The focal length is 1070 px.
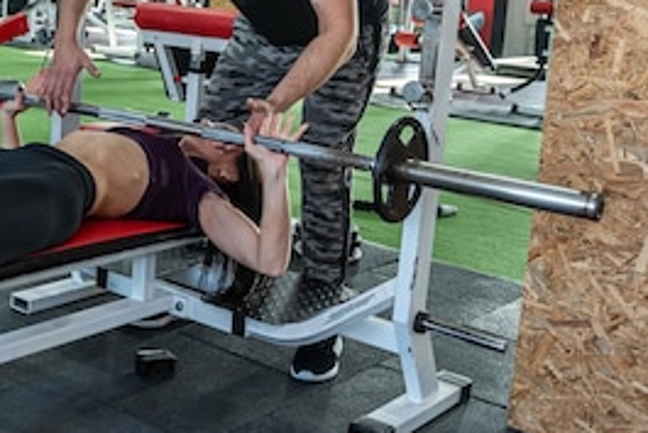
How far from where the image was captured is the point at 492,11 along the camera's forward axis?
12062 millimetres

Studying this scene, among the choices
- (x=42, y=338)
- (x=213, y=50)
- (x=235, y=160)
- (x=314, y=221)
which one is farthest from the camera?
(x=213, y=50)

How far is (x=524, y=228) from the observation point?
4.21 meters

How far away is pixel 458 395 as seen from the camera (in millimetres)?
2495

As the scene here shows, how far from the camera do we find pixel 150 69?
8.05 meters

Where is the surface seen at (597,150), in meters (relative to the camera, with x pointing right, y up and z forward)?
(0.52, 0.13, 2.14)

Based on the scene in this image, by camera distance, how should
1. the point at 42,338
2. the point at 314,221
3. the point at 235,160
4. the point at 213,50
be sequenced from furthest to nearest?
the point at 213,50 → the point at 314,221 → the point at 235,160 → the point at 42,338

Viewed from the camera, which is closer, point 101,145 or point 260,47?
point 101,145

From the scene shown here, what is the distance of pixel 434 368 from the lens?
2.45m

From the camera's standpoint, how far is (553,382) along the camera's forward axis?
2294 millimetres

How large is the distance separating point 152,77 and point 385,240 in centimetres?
417

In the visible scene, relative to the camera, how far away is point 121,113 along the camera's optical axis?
2254 millimetres

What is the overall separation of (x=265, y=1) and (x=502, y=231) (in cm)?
194

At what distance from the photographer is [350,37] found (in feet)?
7.54

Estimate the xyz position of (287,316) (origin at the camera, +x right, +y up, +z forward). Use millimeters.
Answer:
(-81, -211, 2314)

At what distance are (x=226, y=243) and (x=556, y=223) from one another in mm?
657

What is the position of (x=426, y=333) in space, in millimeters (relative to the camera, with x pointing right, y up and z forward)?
(216, -249, 2385)

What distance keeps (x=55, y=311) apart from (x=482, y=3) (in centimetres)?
980

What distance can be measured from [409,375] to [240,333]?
387 mm

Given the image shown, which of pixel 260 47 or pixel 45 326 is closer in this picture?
pixel 45 326

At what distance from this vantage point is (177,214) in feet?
7.24

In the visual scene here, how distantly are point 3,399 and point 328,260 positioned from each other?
882 millimetres
